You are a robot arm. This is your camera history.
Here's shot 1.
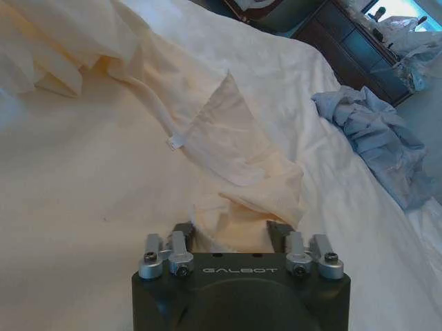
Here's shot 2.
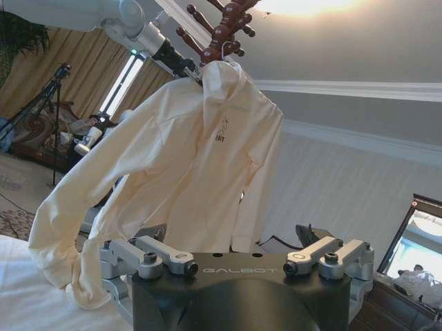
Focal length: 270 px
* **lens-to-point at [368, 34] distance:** 87in
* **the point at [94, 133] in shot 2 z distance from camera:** 96in
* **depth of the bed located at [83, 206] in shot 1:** 7in
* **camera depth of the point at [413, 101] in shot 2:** 98in
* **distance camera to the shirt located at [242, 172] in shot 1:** 13in
